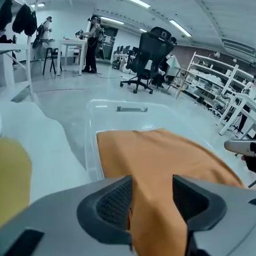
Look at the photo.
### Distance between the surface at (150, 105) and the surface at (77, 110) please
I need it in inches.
It comes to 27.4 inches.

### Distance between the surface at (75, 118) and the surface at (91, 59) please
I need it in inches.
It comes to 88.2 inches.

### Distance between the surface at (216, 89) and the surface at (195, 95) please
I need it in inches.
It comes to 35.8 inches.

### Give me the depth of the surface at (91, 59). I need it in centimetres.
It's 212.8 centimetres away.

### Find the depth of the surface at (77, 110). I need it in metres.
Somewhere near 0.844 metres.

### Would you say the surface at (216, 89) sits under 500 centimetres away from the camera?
yes

